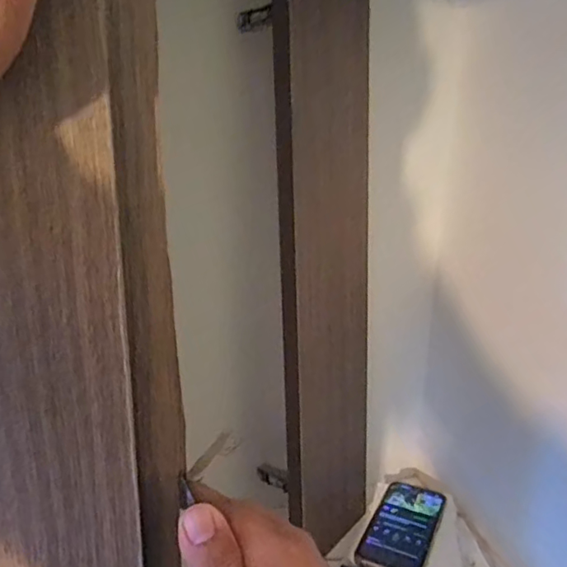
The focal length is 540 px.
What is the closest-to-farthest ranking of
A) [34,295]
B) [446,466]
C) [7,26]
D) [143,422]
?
1. [7,26]
2. [34,295]
3. [143,422]
4. [446,466]

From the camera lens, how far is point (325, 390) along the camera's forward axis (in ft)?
2.07

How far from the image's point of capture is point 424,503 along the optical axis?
28.12 inches

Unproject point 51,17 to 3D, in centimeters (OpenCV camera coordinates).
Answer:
(-8.3, -9.5, 19.8)

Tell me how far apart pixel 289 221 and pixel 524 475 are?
1.360 feet

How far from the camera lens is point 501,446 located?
667 millimetres

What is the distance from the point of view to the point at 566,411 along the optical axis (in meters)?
0.57

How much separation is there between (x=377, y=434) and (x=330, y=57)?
0.50 metres

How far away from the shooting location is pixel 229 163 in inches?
25.12

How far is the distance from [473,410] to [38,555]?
58.4cm

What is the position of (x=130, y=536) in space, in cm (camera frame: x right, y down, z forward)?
(-7.3, 12.1, 25.8)

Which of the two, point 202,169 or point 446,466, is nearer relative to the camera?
point 202,169

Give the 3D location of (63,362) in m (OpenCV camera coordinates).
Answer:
(-0.092, 0.033, 0.229)

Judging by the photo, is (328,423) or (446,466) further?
(446,466)

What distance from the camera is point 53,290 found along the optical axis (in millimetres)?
221

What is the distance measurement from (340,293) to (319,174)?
0.14 meters

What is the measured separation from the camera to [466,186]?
0.68 m

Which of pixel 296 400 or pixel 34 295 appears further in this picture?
pixel 296 400

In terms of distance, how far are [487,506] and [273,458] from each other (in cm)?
28.3

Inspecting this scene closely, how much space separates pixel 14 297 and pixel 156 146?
0.284ft

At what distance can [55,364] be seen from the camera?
0.23m

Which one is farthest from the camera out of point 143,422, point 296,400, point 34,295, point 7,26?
point 296,400

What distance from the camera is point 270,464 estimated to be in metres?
0.69
